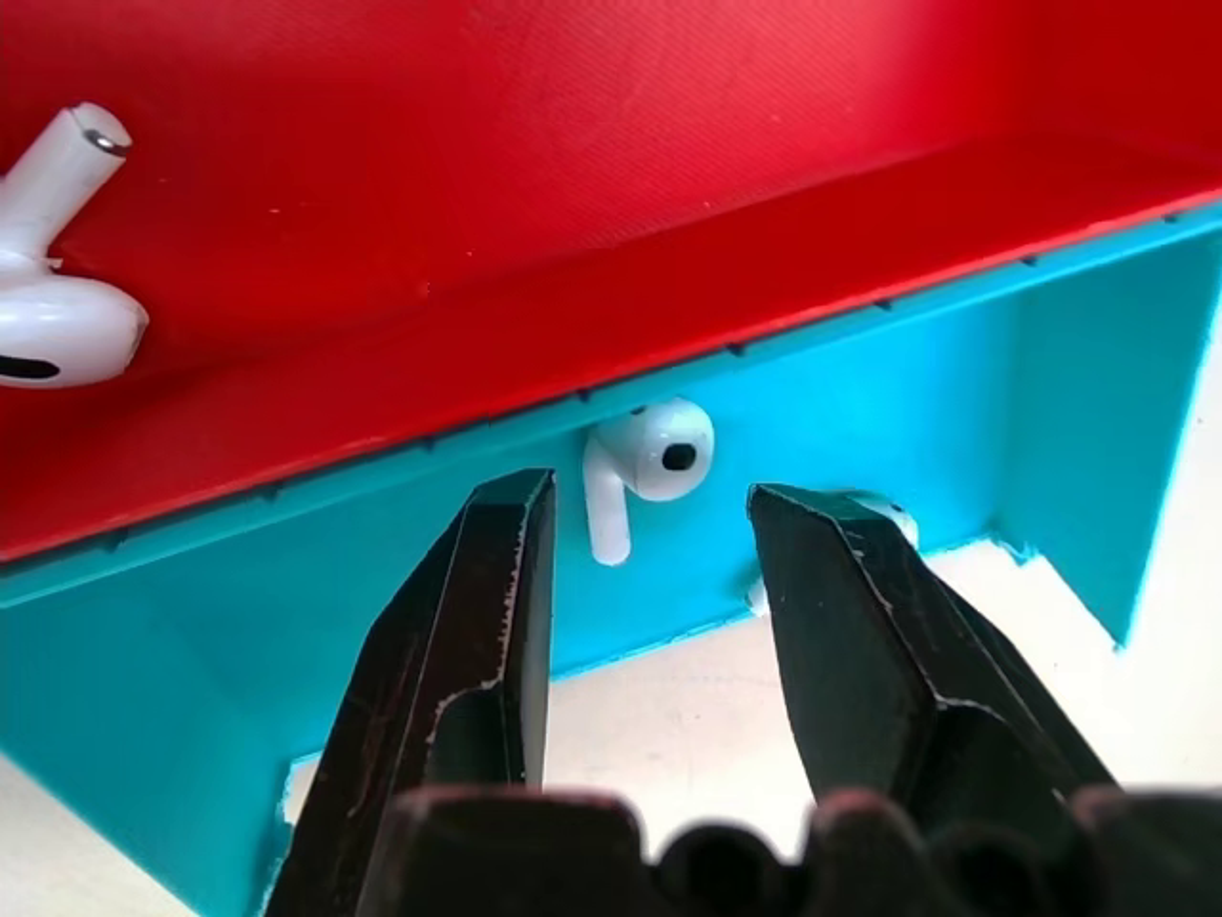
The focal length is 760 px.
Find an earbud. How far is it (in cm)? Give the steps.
Pixel: (652, 453)
Edges: (588, 515), (695, 405)
Size in pixels = sqrt((695 - 588)**2 + (515 - 405)**2) = 153 px
True size ~ 2.4 cm
Depth = focal length * true size / size in pixels = 760 * 2.4 / 153 = 11.9 cm
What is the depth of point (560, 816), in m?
0.055
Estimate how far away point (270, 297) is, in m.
0.100
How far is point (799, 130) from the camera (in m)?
0.102
